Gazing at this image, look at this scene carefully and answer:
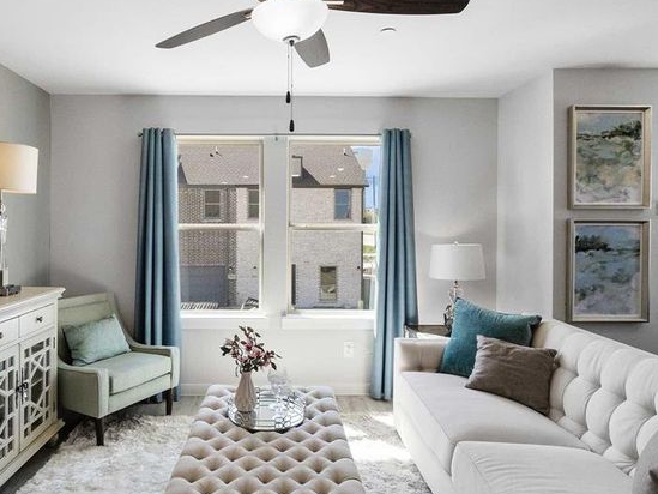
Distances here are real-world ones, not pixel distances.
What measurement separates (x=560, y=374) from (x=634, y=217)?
1563mm

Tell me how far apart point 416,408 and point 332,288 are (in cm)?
163

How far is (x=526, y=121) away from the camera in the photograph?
3.78m

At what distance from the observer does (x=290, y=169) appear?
13.2ft

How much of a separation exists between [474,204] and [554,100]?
1039 millimetres

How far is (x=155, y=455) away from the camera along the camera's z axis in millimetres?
2784

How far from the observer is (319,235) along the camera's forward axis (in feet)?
13.5

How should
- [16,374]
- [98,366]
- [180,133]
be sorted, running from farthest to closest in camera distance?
[180,133], [98,366], [16,374]

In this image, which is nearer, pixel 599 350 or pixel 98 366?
pixel 599 350

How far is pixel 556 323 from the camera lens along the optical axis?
3.01 metres

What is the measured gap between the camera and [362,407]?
3764mm

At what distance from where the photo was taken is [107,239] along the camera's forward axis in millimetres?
3760

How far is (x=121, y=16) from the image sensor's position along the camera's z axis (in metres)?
2.29

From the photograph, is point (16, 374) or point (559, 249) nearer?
point (16, 374)

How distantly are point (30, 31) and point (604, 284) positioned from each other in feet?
13.4

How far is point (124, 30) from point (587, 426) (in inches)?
124

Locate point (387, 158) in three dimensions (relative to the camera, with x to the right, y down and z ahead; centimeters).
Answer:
(47, -74, 395)

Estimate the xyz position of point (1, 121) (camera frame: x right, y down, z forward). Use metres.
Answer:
(-2.26, -0.86, 2.93)

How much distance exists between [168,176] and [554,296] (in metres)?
3.07

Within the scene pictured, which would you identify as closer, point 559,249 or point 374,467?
point 374,467

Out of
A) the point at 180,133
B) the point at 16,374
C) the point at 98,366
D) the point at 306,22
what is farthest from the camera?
the point at 180,133

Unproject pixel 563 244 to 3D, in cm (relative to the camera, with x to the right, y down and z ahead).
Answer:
(165, -3, 351)

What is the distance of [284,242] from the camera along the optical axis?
3984 millimetres
